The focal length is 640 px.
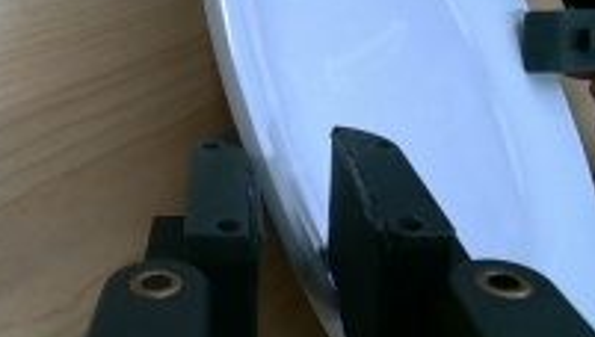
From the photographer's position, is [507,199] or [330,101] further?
[507,199]

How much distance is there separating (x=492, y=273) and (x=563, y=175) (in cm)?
17.9

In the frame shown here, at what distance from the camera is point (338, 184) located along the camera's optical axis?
0.097 meters

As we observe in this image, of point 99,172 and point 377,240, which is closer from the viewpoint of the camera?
point 377,240

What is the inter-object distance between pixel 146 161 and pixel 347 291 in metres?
0.069

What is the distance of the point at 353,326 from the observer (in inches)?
3.46

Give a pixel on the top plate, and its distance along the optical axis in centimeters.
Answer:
[377,16], 19.8 centimeters

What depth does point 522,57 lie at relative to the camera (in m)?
0.251

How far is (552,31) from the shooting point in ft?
0.815

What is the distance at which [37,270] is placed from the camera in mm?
115

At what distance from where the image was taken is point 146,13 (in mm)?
158

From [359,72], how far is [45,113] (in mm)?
93

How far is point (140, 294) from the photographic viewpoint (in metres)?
0.068

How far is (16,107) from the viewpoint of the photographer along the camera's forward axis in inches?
4.80

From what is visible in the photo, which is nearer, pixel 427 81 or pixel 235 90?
pixel 235 90

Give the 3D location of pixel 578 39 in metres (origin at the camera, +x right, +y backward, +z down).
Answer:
(0.106, -0.253, -0.049)

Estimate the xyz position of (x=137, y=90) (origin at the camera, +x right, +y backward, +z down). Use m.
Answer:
(-0.038, -0.147, -0.018)

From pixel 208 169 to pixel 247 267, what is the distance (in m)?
0.020
